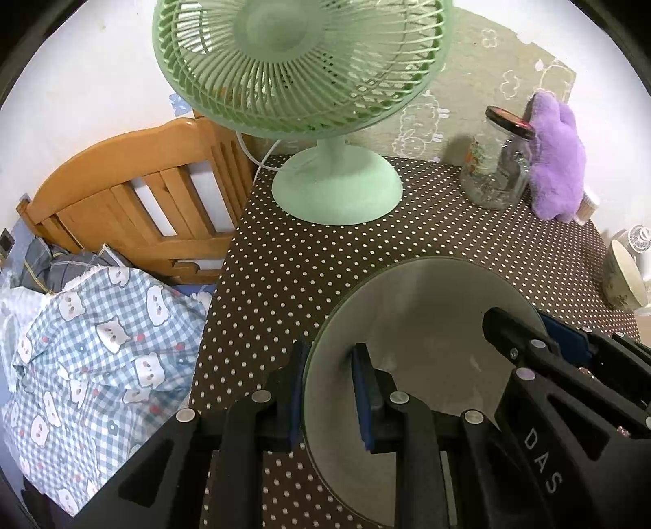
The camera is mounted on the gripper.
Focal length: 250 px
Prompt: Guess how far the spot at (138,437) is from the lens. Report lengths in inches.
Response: 10.7in

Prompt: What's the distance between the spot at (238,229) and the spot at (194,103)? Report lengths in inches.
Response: 6.3in

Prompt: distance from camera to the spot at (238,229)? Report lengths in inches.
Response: 11.0in

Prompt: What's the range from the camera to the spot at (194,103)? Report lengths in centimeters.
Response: 14.2cm

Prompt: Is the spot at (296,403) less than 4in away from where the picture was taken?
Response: Yes

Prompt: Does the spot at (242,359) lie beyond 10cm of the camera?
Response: Yes

